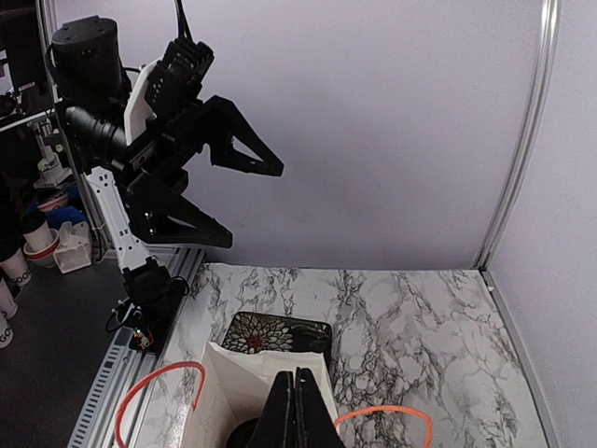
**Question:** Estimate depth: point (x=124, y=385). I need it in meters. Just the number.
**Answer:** 0.482

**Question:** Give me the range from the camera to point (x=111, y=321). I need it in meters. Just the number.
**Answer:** 0.598

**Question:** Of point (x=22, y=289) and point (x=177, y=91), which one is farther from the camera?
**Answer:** point (x=22, y=289)

